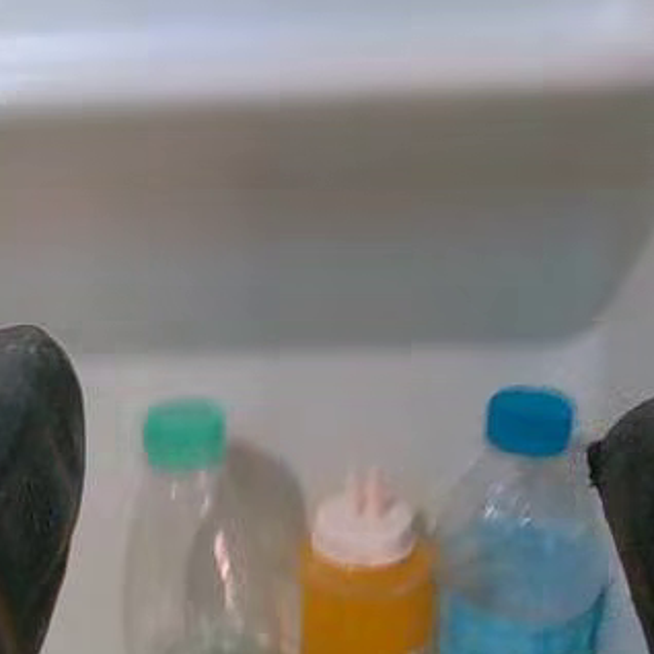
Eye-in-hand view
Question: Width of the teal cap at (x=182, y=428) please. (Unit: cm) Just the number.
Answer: 2.8

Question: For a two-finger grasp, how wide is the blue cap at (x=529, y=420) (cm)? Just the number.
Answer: 2.5

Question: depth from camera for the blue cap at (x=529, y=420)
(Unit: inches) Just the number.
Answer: 10.0

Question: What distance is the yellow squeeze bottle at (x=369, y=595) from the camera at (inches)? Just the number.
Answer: 11.1

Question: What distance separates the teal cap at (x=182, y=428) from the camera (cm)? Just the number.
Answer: 28.5

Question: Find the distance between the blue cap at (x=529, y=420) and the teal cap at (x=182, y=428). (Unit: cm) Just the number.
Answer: 11.4

